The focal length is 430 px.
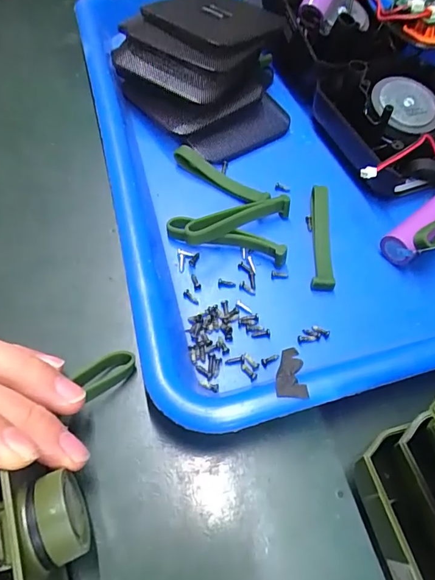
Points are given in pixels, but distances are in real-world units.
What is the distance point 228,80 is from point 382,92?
0.314 ft

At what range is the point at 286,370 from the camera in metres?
0.169

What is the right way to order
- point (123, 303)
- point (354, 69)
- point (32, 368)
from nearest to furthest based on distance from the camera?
point (32, 368), point (123, 303), point (354, 69)

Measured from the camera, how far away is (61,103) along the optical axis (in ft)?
0.982

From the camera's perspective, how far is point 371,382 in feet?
0.553

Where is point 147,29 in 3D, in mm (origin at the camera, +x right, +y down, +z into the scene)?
(-44, -166, 269)

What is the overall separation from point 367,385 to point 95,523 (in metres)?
0.115

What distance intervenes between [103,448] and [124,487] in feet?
0.058

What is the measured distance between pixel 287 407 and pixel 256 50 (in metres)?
0.235

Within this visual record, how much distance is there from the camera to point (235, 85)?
0.265 metres

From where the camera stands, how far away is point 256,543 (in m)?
0.164

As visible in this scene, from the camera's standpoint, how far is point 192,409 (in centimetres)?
16.2

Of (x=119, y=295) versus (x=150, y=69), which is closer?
(x=119, y=295)

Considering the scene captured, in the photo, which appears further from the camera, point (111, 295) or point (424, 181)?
point (424, 181)

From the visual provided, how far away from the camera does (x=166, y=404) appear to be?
0.533ft

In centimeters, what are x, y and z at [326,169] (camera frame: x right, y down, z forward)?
(6.8, -7.6, 26.4)

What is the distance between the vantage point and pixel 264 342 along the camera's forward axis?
202 millimetres

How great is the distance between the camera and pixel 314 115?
0.952 feet

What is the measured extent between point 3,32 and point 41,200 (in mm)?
185

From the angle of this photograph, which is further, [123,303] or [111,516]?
[123,303]

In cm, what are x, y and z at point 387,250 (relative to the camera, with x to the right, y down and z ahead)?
(9.1, -2.1, 22.5)

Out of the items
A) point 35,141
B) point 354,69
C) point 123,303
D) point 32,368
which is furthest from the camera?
point 35,141

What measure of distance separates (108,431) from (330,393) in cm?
9.3
